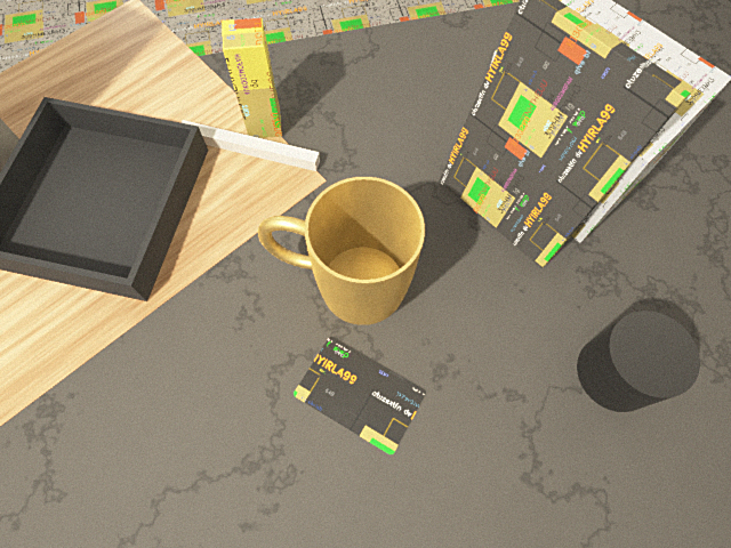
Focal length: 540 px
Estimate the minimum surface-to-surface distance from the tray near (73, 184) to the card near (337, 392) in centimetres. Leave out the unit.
14.0
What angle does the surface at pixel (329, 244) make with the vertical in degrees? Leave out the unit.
4
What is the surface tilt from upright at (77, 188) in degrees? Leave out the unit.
90
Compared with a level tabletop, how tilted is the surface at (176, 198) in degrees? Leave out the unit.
90
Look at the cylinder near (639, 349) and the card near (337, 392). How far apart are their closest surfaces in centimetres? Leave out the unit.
11.8
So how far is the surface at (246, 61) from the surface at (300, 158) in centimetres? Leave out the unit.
9.3
